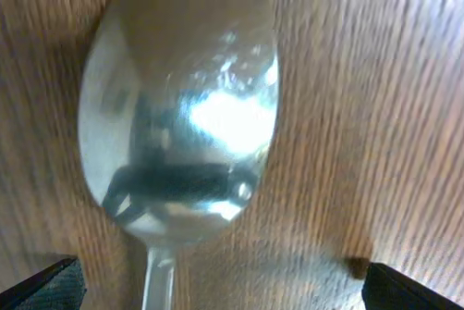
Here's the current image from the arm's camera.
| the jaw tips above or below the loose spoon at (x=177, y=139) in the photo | Below |
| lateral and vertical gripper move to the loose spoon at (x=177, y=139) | Left 0.4 inches / up 1.9 inches |
